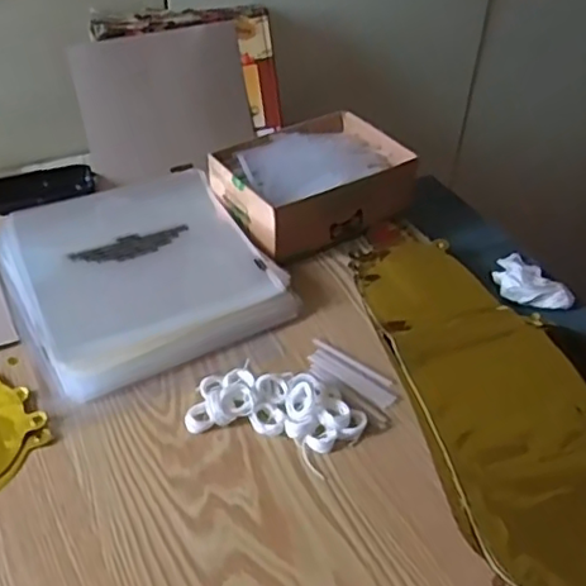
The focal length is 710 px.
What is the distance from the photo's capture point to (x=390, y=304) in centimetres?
67.1

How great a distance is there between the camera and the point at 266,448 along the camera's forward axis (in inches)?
21.79

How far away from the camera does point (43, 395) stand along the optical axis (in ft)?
1.91

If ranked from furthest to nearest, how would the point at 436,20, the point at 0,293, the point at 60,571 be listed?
the point at 436,20 → the point at 0,293 → the point at 60,571

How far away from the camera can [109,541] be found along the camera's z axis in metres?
0.49

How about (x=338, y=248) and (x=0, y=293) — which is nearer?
(x=0, y=293)

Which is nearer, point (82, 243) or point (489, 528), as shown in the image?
point (489, 528)

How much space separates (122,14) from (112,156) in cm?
16.2

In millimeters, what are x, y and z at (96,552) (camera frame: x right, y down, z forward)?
(-130, 171, 484)

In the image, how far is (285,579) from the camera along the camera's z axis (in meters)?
0.48

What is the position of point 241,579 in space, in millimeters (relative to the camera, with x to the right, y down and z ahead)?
(-34, 184, 476)

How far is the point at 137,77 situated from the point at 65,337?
33.0 cm

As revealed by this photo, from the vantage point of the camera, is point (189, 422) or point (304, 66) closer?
point (189, 422)

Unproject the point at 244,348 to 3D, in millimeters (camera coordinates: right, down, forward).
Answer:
(-42, 48, 629)

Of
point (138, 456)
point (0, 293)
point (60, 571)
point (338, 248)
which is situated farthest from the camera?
point (338, 248)

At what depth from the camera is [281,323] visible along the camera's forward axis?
0.65m

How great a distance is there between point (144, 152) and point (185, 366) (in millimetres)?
309

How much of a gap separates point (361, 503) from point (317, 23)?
0.77 metres

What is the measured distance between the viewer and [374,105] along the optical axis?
113.2 centimetres

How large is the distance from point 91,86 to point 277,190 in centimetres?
24.4

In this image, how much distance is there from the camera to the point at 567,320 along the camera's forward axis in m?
0.69

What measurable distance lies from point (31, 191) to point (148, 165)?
5.23 inches

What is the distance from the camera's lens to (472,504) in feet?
1.70
